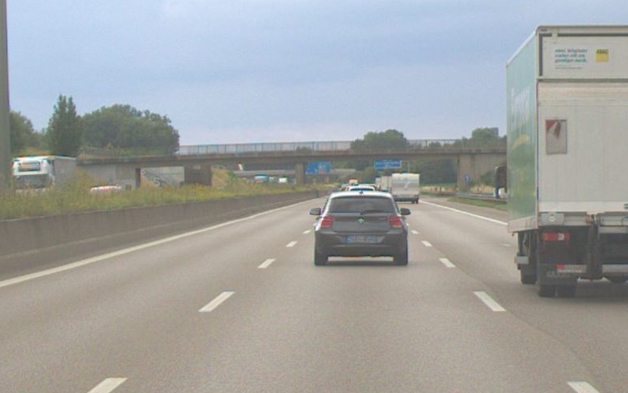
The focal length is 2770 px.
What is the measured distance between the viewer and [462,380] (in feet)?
68.7

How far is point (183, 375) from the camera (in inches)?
835

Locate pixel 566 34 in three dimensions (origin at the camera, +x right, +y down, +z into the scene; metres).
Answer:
(3.07, -1.96, 33.57)

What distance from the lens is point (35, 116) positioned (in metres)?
65.6

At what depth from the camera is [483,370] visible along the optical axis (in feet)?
72.0

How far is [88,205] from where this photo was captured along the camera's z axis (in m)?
60.5

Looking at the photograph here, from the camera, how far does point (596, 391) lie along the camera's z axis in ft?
65.1

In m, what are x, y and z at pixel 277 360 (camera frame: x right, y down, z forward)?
(-0.31, 1.37, 23.35)

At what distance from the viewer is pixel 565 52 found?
3355 centimetres

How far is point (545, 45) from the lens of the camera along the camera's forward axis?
3796 cm

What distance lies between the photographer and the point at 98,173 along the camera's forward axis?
71804 mm
